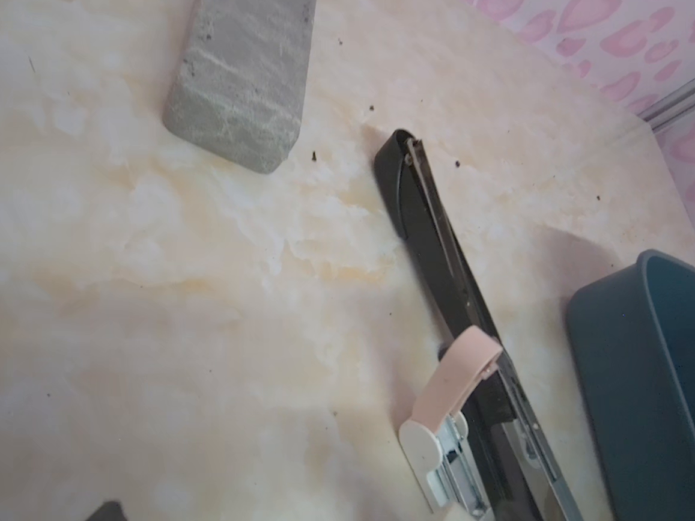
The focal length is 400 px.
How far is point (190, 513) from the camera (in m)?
0.162
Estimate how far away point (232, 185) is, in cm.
22.2
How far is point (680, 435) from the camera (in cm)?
25.6
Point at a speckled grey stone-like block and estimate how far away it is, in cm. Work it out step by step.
Location: (234, 106)
Endpoints: (189, 28), (308, 63)
Span in the image = sqrt((308 - 189)^2 + (63 - 28)^2) = 124 px
Physical span ≈ 6.6 cm
Depth = focal length * physical span / span in the image = 400 * 6.6 / 124 = 21.3 cm
